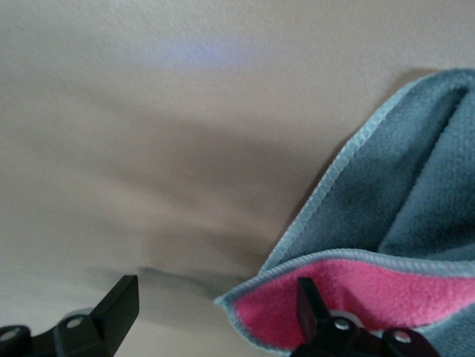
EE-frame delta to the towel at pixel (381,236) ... Right by 8.0 centimetres, up by 3.5 centimetres and back by 2.1 centimetres
